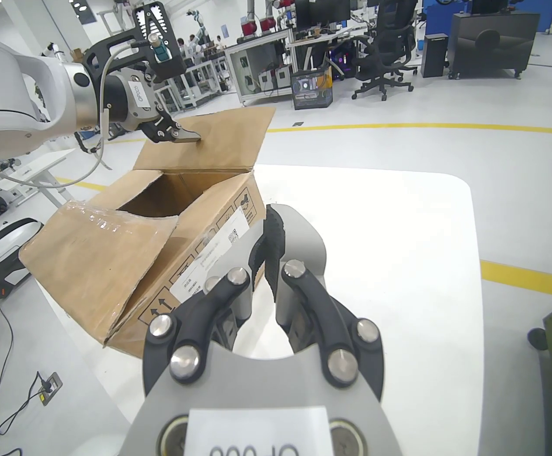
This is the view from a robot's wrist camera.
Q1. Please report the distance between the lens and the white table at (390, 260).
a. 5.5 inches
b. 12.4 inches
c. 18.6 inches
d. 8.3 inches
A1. b

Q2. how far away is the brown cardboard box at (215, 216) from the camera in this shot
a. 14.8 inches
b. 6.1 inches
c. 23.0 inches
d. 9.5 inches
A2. d

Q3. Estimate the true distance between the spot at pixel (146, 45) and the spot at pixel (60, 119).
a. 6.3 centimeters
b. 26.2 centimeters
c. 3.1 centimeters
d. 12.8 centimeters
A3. d

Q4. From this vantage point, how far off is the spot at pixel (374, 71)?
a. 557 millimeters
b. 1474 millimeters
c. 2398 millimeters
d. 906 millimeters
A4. c

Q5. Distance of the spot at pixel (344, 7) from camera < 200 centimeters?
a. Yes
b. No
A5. b

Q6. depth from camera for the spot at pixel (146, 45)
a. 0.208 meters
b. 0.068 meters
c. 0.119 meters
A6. a

